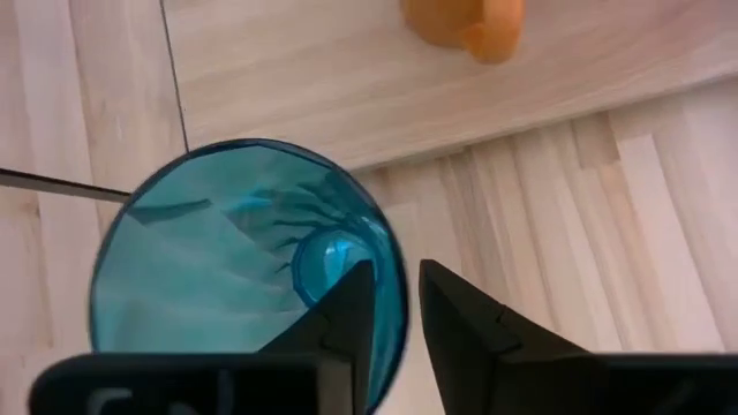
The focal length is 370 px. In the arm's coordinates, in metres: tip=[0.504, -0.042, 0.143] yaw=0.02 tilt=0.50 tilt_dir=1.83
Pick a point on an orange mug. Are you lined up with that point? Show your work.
Orange mug: at (475, 24)
Where the gripper would land: (409, 265)
Error right in the image: about 0.029 m
Error up in the image: about 0.095 m
Image right, in the arm's axes = (cos(yaw), sin(yaw)) = (cos(0.02), sin(0.02)) = (1.000, 0.020)
Image up, in the arm's axes = (-sin(yaw), cos(yaw)) = (-0.020, 1.000)
Move = error right * image right + error up * image up = 0.029 * (1.000, 0.020) + 0.095 * (-0.020, 1.000) = (0.027, 0.096) m
Goal = tip + move = (0.504, -0.042) + (0.027, 0.096) = (0.531, 0.054) m
Length of the move = sqrt(0.027^2 + 0.096^2) = 0.100 m
Lined up (within 0.02 m)? 0.100 >= 0.02, so no
